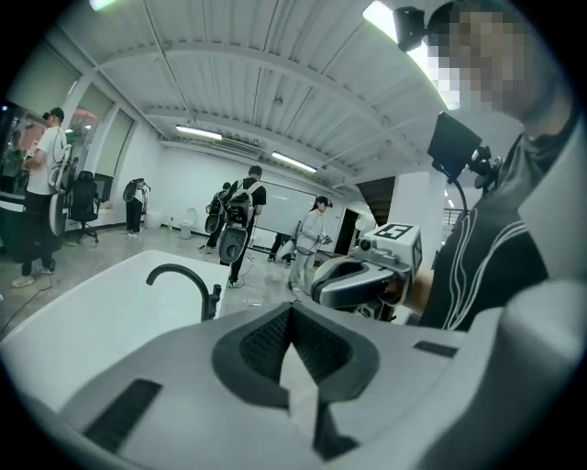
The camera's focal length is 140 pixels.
How far off is the spot at (338, 176) from whoever took this picture in meters? Leave out the unit.
Answer: 3.78
How far is the spot at (191, 274) from where the picture was taken in meters? Leave out the unit.
Answer: 0.33
Work out how far the spot at (396, 188) is from the camera's viewpoint. [meters] Leave out the unit.
Answer: 2.29
Determine whether the spot at (327, 130) or the spot at (283, 180) is closer to the camera.
Answer: spot at (327, 130)
ok so the spot at (201, 157) and the spot at (397, 229), which one is further away from the camera in this shot
Answer: spot at (201, 157)
what is distance between the spot at (338, 176) and the spot at (191, 274)
[meters] Leave out the unit.
Answer: 4.27
